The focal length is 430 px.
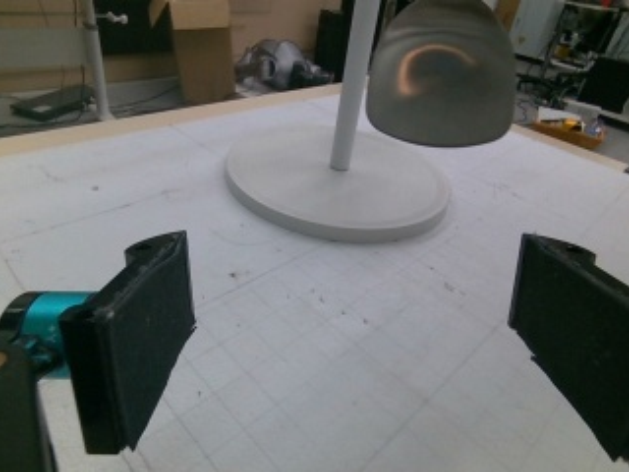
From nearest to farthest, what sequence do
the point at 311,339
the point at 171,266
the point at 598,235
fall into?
the point at 171,266 < the point at 311,339 < the point at 598,235

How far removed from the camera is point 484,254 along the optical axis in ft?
1.103

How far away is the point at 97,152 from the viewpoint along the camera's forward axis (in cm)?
39.9

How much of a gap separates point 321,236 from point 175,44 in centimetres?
219.9

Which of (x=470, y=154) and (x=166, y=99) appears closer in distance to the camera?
(x=470, y=154)

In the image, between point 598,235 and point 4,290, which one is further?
point 598,235

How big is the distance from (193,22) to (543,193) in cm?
209.0

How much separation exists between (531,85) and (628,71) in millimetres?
734

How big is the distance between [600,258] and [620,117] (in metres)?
3.548

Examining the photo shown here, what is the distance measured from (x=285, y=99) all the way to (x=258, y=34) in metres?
2.716

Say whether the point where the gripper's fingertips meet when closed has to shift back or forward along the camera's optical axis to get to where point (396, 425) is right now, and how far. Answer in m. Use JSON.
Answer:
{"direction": "forward", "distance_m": 0.091}

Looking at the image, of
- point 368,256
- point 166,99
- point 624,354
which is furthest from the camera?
point 166,99

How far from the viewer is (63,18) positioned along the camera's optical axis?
193.1 centimetres

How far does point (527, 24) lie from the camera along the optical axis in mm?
4362

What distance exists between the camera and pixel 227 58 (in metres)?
2.281

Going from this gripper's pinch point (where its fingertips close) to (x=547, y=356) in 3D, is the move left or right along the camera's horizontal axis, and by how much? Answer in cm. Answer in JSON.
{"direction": "right", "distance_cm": 3.9}

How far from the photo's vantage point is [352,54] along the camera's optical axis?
348 mm

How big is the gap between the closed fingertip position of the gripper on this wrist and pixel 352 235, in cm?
21.3

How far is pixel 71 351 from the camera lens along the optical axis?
6.4 centimetres

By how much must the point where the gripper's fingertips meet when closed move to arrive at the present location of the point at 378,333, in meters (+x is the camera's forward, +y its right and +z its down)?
(0.141, 0.029, 0.050)

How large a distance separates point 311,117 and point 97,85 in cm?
172.6

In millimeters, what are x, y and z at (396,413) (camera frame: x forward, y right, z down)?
(210, 40, 88)

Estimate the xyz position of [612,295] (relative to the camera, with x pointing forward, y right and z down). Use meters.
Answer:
(0.071, 0.049, 0.010)

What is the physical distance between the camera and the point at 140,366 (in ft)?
0.243

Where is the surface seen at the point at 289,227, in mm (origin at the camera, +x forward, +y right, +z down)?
(330, -19, -7)

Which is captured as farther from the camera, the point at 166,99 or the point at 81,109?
the point at 166,99

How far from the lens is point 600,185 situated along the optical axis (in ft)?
1.570
